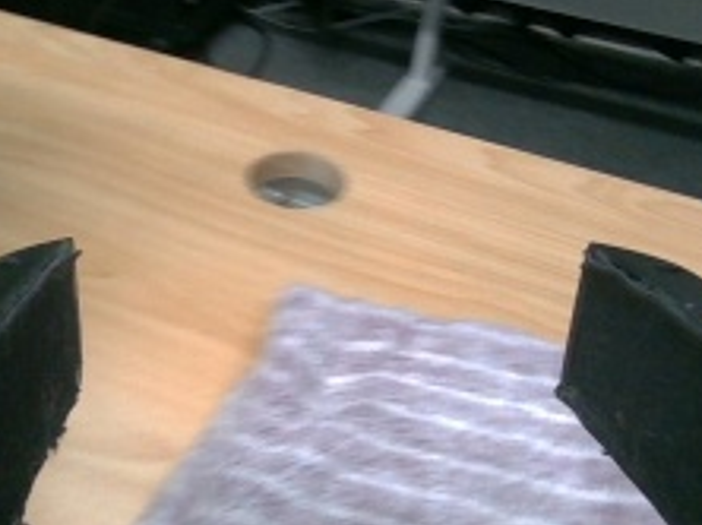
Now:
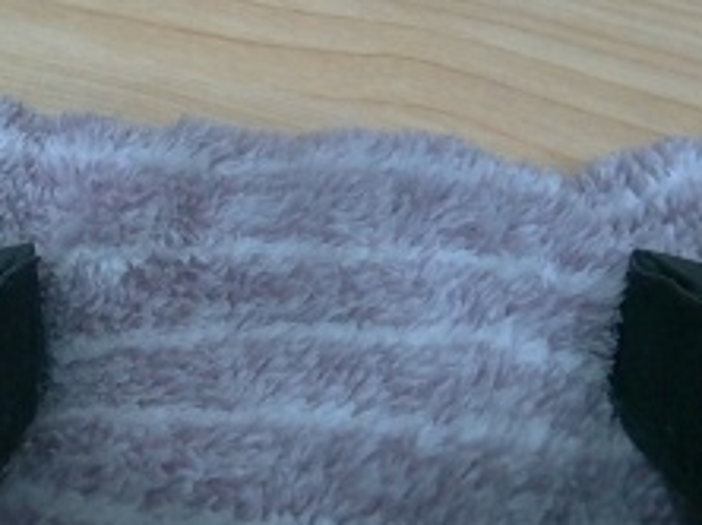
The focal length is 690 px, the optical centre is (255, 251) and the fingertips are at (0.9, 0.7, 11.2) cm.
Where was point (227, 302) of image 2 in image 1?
[419, 373]
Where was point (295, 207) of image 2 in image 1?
[445, 344]
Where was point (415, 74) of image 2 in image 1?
[488, 311]
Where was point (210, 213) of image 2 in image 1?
[410, 339]
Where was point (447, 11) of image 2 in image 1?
[504, 283]
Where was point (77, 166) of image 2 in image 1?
[356, 313]
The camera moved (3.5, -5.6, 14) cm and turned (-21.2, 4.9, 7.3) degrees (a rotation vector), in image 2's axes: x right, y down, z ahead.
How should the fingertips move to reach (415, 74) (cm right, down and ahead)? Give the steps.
Match in image 1: (488, 311)
Lens distortion: small
Corrected for the turn = (488, 311) rotated by (21.2, -4.9, -7.3) degrees = (421, 25)
Shift in y = 25 - 74 = -49 px
Pixels from centre = 25 - 251 = -226 px
Depth = (focal length × move down - pixels from centre × move ahead) / shift = (690 × (-5.6) - (-226) × 14) / (-49) = (-3864 - (-3164)) / (-49) = -700 / (-49) = 14.3 cm
Right of the camera = (x - centre x) × depth / focal length = (415 - 255) × 14.3 / 690 = 3.3 cm
Down from the camera = (y - centre y) × depth / focal length = (74 - 251) × 14.3 / 690 = -3.7 cm
Offset = (right, down, depth) - fingertips = (3.3, -3.7, 14.3) - (0.9, 0.7, 11.2) = (2.4, -4.4, 3.1) cm
Between the fingers? no
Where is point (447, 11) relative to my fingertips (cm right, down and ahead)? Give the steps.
Match in image 1: (504, 283)
Lens distortion: small, but the shift is too small to rely on once the turn is undone
Depth ≈ 15.2 cm
Right of the camera = (x - centre x) × depth / focal length = (447 - 255) × 15.2 / 690 = 4.2 cm
Down from the camera = (y - centre y) × depth / focal length = (11 - 251) × 15.2 / 690 = -5.3 cm
Offset = (right, down, depth) - fingertips = (4.2, -5.3, 15.2) - (0.9, 0.7, 11.2) = (3.3, -6.0, 4.0) cm
Between the fingers? no
